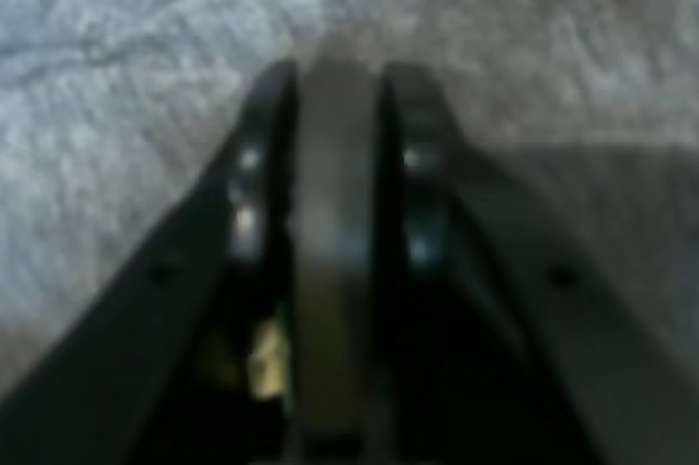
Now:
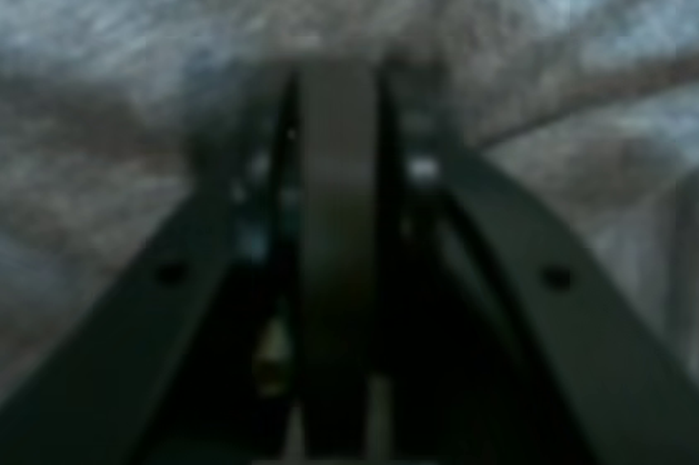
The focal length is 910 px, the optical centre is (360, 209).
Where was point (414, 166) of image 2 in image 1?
on the gripper
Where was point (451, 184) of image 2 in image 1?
on the gripper
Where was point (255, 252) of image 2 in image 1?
on the gripper
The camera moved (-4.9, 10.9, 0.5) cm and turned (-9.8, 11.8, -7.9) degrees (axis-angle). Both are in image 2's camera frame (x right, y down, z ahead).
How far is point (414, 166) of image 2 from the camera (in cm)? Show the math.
Match in image 1: it moves with the camera, so can't triangulate
Depth ≈ 9.8 cm
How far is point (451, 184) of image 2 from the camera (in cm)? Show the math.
Match in image 1: it moves with the camera, so can't triangulate
Depth ≈ 9.7 cm
